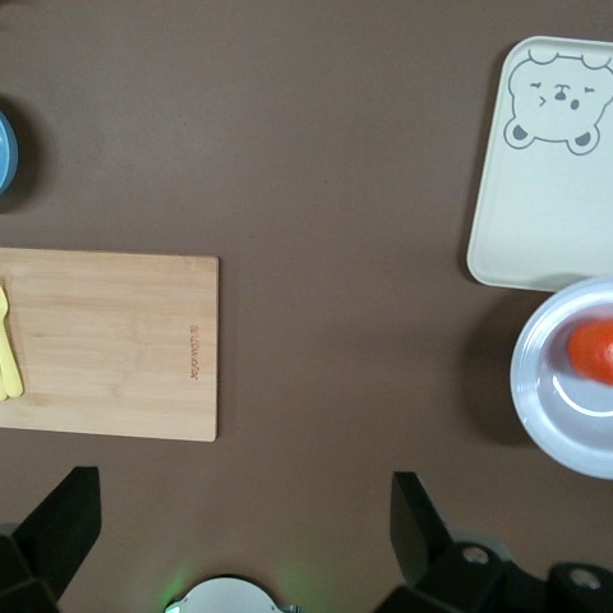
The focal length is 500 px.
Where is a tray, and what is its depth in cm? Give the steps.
Location: (581, 194)
Endpoints: (574, 40), (574, 281)
Size in pixels = 281 - 40 = 241 px
True size ~ 26.1 cm
Depth = focal length * true size / size in pixels = 500 * 26.1 / 241 = 54.1 cm
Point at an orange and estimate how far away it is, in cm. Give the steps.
Location: (609, 350)
Endpoints: (610, 318), (610, 385)
Size in pixels = 385 - 318 = 67 px
True size ~ 7.5 cm
Depth = focal length * true size / size in pixels = 500 * 7.5 / 67 = 56.0 cm
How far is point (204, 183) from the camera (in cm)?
56.9
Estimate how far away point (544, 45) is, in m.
0.517
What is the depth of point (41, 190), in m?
0.578
